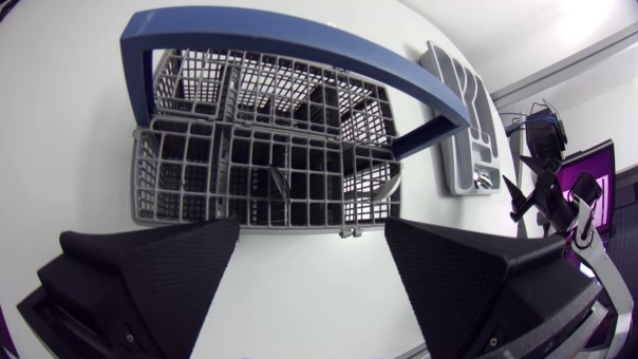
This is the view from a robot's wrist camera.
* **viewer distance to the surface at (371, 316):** 0.315 m.
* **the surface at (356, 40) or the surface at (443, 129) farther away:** The surface at (443, 129).
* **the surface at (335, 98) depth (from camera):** 0.205 m.
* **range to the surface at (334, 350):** 0.279 m.
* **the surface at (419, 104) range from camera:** 0.460 m.
